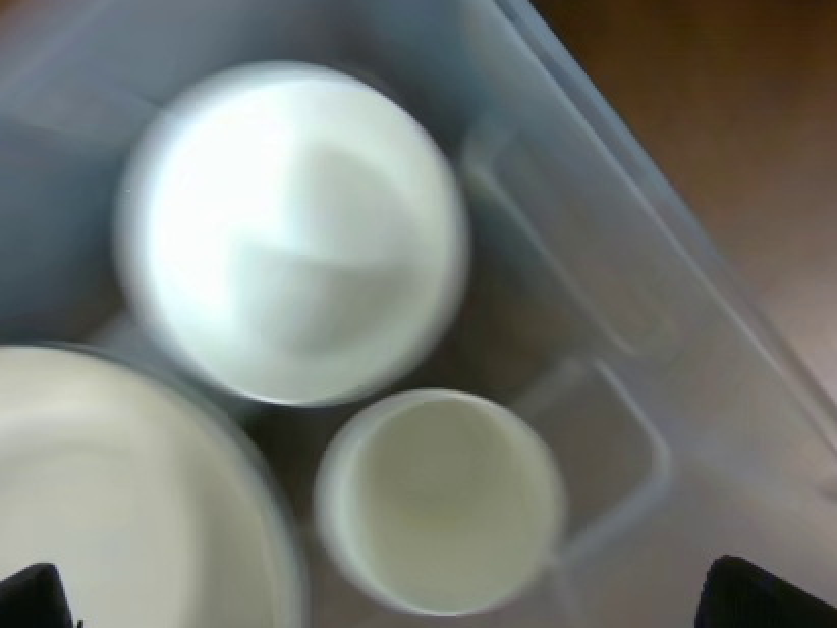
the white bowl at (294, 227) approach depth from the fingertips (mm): 204
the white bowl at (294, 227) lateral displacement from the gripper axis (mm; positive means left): 42
